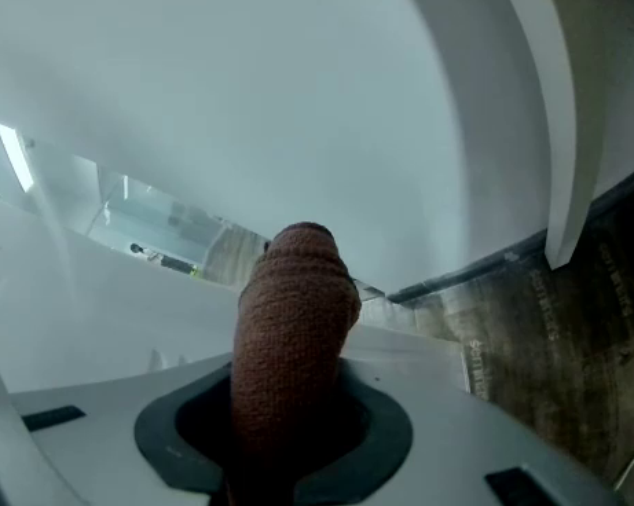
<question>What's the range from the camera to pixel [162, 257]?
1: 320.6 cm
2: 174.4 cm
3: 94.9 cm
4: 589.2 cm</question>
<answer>1</answer>
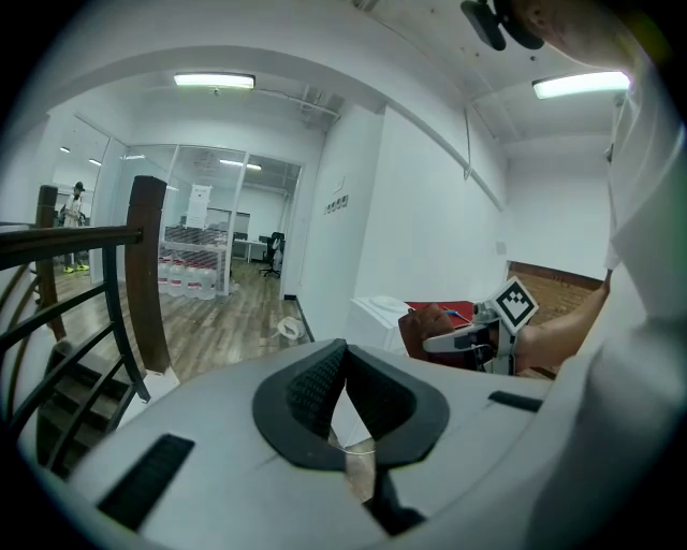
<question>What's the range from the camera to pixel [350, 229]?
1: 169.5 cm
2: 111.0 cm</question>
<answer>2</answer>
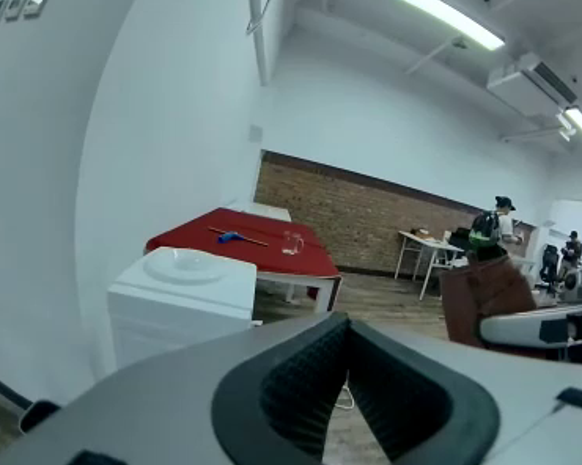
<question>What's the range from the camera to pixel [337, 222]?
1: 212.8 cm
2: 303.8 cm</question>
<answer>2</answer>
